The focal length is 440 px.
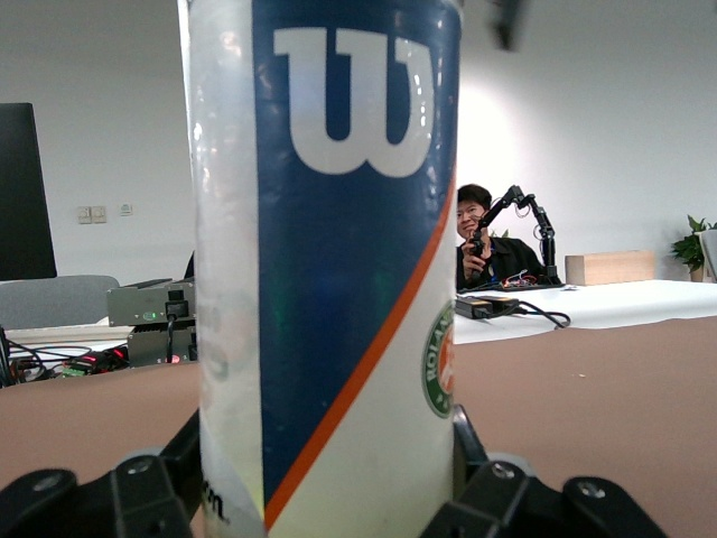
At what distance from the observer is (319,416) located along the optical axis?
3.80 inches

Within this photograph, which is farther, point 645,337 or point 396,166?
point 645,337

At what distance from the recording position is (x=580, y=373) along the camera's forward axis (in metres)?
0.445

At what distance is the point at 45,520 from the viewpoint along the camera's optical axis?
0.094 metres

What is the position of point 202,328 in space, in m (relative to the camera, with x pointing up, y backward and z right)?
(-0.014, -0.106, -0.039)

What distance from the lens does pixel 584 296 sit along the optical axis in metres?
1.065

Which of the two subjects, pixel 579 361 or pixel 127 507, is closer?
pixel 127 507

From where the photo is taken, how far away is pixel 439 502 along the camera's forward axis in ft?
0.361

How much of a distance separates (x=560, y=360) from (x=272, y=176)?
19.48 inches

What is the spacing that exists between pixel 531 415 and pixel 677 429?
0.098m

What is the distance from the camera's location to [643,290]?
1082 millimetres

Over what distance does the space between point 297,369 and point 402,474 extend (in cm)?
3.6

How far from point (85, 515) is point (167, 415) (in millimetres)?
325

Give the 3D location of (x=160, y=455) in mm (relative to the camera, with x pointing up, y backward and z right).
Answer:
(-51, -121, -57)

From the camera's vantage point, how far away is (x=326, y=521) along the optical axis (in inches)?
3.87

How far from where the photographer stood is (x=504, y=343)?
23.61 inches

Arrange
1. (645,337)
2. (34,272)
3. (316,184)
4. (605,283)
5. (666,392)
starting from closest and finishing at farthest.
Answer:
(316,184)
(666,392)
(645,337)
(34,272)
(605,283)

